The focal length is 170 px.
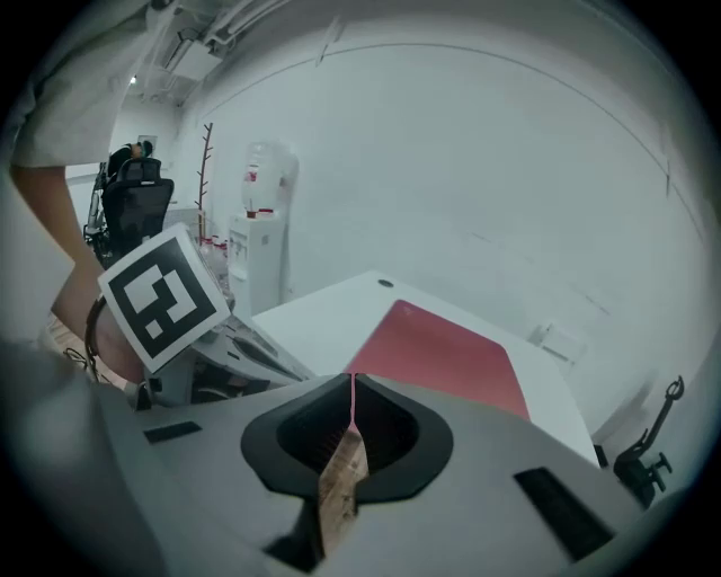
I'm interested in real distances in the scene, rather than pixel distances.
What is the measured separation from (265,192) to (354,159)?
0.558 metres

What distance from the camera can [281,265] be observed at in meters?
1.190

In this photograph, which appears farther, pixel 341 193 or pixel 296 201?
pixel 296 201

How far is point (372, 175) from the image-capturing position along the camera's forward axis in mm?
760

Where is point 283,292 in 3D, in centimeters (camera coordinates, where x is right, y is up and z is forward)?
(-59.5, -2.7, 126.5)

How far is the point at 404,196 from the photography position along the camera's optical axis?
732mm

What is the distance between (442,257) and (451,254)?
4.4 cm

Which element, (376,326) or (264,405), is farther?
(376,326)

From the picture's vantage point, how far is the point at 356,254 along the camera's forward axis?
922mm

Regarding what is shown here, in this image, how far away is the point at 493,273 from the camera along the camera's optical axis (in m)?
0.659

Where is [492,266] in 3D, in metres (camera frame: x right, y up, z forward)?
(0.603, 0.102, 0.653)

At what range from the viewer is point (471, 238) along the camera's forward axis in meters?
0.664

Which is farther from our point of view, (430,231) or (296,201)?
(296,201)

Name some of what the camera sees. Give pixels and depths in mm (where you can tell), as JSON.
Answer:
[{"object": "mat", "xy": [446, 355], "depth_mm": 361}, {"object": "water dispenser", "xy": [260, 225]}]

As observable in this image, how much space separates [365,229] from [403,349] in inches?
26.67

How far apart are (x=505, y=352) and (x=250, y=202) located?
137.5cm

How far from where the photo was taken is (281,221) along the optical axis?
103.1 cm

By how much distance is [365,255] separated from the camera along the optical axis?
2.954 feet
